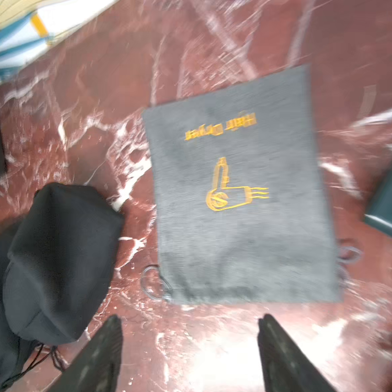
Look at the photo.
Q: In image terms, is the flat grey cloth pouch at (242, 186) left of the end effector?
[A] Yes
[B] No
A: B
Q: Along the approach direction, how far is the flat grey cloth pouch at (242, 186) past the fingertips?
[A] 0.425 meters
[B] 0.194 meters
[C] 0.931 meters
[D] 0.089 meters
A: B
